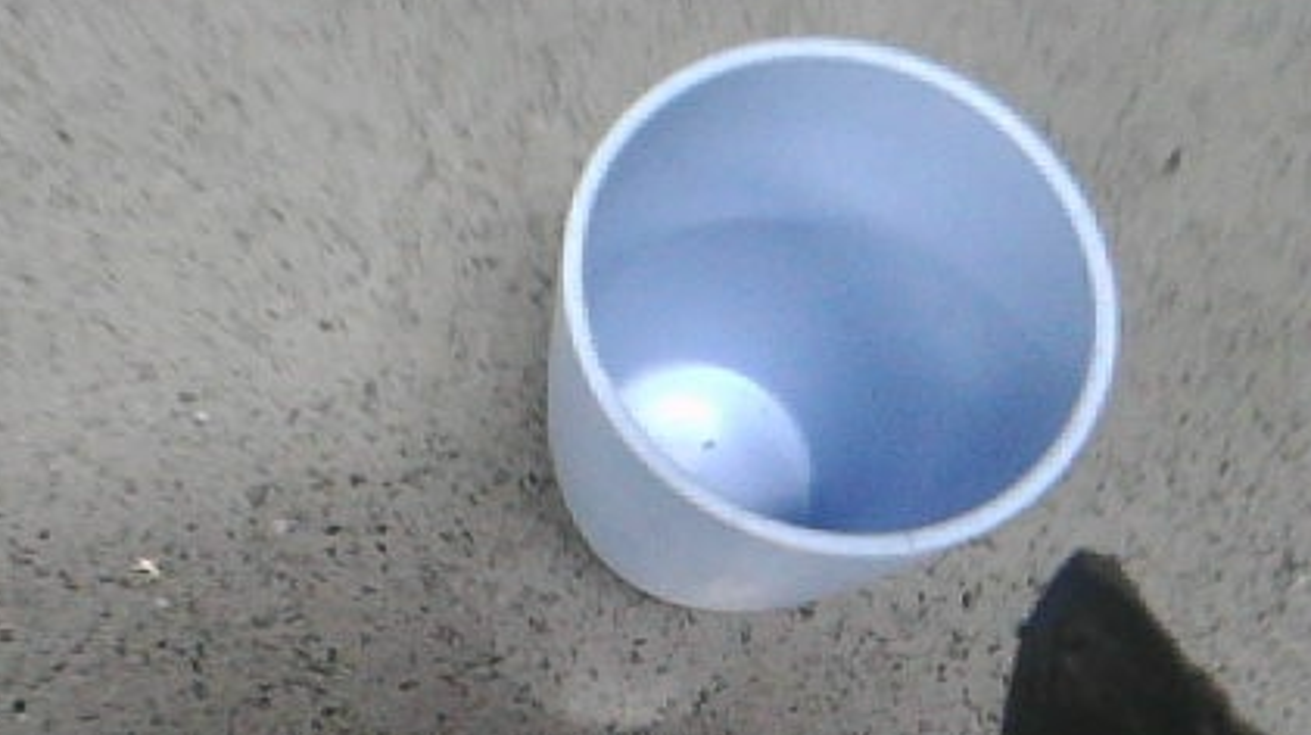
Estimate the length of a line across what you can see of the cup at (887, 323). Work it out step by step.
Actual span ≈ 7.7 cm
Opposite edges: (555, 323), (1116, 323)
Span in the image = 1116 − 555 = 561 px
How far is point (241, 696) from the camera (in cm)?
29.2
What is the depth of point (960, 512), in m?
0.216
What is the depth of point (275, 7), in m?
0.341
